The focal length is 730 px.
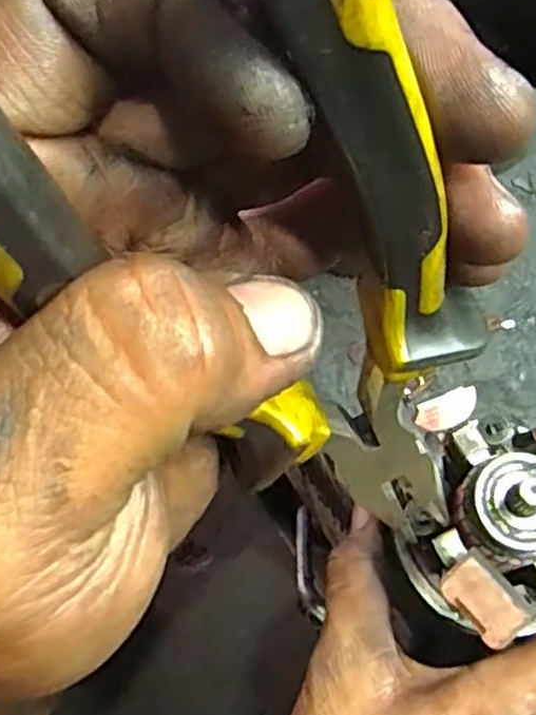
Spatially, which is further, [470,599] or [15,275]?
[470,599]

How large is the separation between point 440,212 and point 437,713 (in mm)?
193

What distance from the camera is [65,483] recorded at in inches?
3.74

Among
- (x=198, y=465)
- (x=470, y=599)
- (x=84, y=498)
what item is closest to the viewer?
(x=84, y=498)

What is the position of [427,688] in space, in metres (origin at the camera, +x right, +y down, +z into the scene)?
(0.055, 0.110, 0.257)

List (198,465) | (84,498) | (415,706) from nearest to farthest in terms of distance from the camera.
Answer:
(84,498) → (198,465) → (415,706)

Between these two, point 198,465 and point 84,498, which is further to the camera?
point 198,465

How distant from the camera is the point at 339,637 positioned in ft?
0.879

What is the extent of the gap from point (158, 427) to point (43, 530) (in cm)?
1.9

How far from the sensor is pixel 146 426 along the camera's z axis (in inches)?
3.74

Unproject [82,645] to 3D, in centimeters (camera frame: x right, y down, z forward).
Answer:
(-2.6, 4.0, 11.2)

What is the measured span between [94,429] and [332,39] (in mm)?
55

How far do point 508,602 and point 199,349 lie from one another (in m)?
0.160

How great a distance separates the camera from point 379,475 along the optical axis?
7.33 inches

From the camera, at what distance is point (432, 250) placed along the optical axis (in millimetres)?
119

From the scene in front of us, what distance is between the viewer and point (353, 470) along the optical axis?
17.9cm

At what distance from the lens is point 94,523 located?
101mm

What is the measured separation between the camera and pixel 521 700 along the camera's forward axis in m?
0.241

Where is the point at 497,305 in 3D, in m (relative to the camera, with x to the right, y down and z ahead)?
(0.135, -0.031, 0.417)

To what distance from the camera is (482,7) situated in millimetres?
284

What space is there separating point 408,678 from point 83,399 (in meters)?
0.212

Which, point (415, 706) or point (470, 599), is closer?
point (470, 599)

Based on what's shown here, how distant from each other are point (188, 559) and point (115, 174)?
3.778 ft
